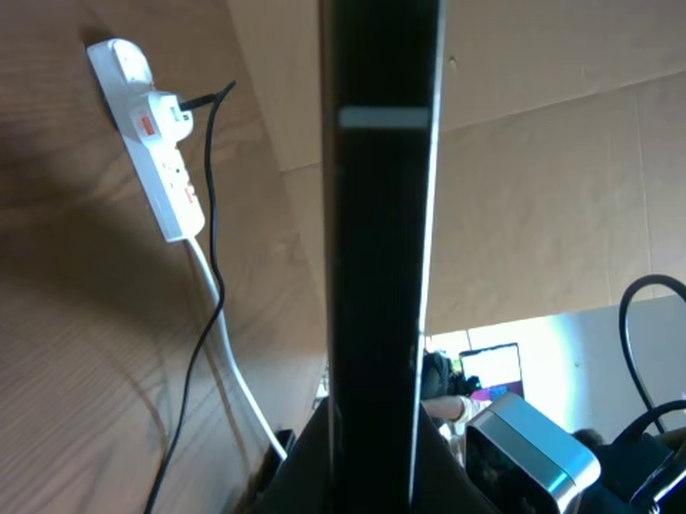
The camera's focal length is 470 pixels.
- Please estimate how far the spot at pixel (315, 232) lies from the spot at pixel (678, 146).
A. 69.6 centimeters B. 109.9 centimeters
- A
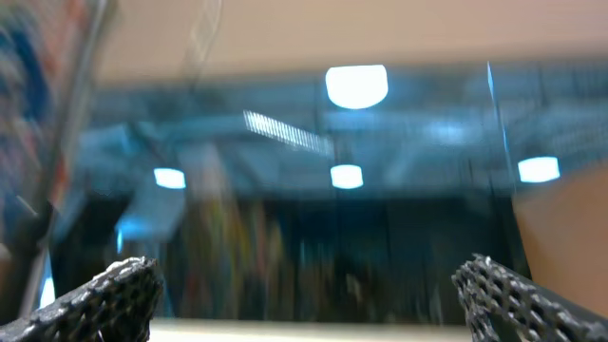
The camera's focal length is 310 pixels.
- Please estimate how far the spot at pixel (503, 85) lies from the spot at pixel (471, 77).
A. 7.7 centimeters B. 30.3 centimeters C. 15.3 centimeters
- C
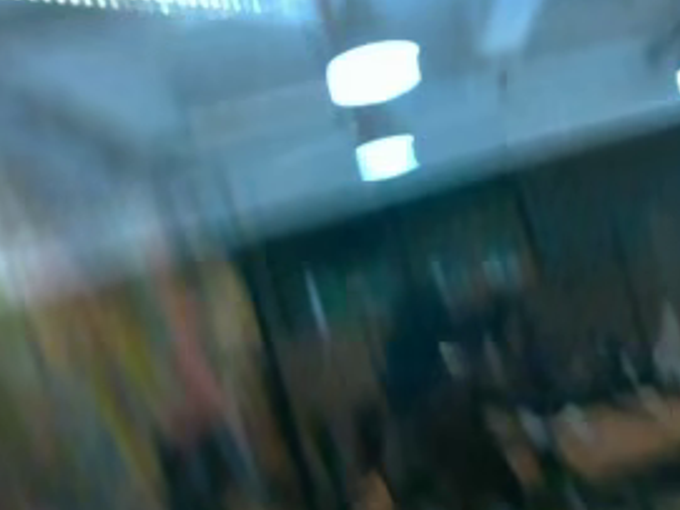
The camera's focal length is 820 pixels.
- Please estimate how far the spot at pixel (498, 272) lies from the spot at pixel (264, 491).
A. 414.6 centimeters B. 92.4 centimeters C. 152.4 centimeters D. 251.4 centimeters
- B
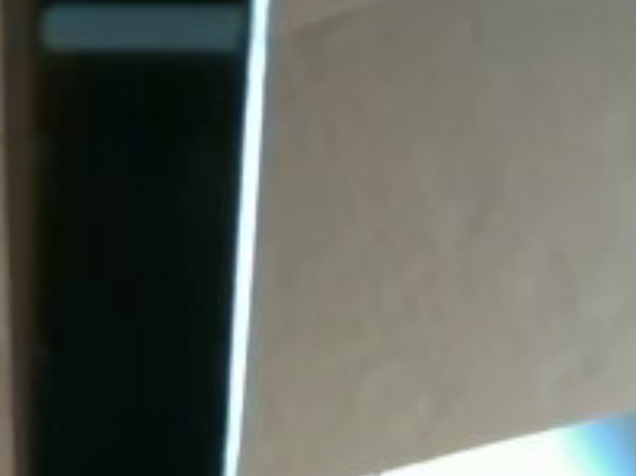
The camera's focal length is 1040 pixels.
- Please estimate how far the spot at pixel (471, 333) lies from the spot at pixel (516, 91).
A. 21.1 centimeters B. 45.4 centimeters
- A
